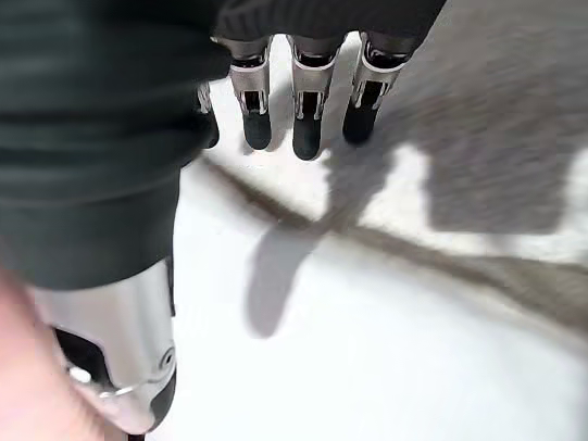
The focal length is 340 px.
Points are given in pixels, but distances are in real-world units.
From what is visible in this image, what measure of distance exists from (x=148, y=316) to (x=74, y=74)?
6.1 centimetres

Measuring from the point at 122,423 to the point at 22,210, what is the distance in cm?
8.5

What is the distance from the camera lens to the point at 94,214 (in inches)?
2.59

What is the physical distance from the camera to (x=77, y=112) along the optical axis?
5.3 cm

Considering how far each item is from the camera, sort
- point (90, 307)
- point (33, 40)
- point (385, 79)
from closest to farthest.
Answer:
point (33, 40)
point (90, 307)
point (385, 79)

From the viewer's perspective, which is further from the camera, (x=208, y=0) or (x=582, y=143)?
(x=582, y=143)

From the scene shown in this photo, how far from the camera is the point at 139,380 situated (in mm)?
98

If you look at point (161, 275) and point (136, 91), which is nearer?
point (136, 91)

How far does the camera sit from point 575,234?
0.614 feet

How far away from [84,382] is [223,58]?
0.096 m

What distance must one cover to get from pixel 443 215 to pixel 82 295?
0.190m

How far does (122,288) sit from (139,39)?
0.054m

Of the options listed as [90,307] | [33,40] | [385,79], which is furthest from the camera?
[385,79]

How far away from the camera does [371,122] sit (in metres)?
0.201

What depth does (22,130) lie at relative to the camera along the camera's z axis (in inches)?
2.10

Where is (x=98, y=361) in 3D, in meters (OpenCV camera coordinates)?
(-0.054, 0.039, 0.089)

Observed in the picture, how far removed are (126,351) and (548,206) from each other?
8.32 inches

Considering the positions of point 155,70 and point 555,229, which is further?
point 555,229

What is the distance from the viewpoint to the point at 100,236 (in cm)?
6.9

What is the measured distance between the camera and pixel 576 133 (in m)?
0.198

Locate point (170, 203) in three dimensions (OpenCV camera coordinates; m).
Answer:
(-0.029, -0.004, 0.079)

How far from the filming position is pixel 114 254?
0.073 m

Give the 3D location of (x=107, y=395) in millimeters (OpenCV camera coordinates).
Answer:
(-56, 53, 97)
